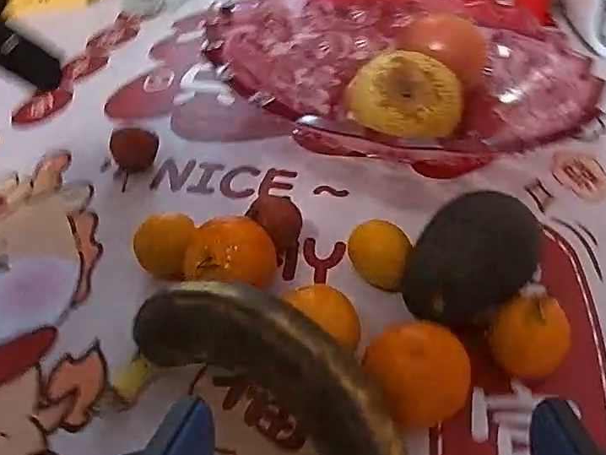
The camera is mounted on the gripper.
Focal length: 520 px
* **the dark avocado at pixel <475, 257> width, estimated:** 5.1 cm
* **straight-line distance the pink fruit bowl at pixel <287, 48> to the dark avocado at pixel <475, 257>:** 25.1 cm
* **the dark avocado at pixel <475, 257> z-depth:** 22.6 cm
